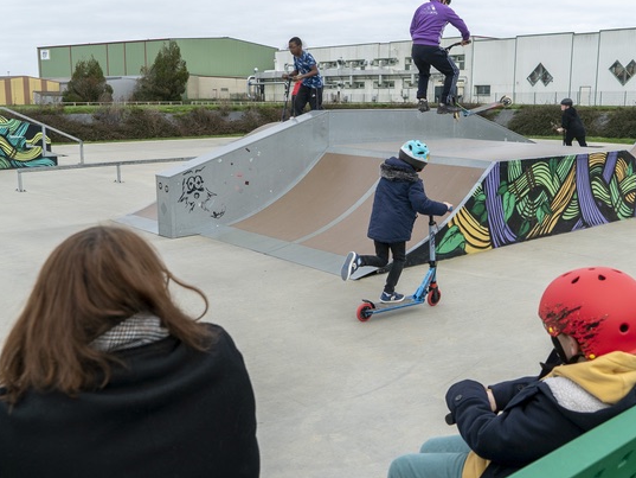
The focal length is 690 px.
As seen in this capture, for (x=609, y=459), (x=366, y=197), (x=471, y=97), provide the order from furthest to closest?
(x=471, y=97), (x=366, y=197), (x=609, y=459)

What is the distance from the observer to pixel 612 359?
1850 mm

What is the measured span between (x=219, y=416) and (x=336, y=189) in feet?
26.0

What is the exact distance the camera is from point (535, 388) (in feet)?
6.32

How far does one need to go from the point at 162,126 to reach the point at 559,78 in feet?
87.1

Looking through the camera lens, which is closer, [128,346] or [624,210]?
[128,346]

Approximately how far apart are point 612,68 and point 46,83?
62.7 m

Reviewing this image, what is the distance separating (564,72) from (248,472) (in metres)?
46.5

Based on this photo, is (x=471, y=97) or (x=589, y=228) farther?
(x=471, y=97)

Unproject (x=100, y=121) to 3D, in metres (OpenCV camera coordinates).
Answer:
(-9.06, -4.90, 29.43)

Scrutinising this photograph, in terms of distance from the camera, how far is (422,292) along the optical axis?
5696mm

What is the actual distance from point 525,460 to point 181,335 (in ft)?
3.46

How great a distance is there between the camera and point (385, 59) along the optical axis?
194 ft

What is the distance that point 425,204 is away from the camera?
5.51m

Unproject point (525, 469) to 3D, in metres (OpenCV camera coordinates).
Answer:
(0.49, 0.54, 1.62)

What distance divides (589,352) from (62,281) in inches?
53.8

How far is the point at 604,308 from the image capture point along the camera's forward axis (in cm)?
185

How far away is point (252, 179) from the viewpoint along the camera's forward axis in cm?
968

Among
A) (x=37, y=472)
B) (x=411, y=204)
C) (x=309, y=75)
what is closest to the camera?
(x=37, y=472)

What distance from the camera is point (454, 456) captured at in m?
2.26

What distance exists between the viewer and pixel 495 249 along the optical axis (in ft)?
26.4

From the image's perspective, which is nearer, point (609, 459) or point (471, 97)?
point (609, 459)

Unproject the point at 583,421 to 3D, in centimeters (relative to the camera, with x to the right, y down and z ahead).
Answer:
(73, 50, 187)
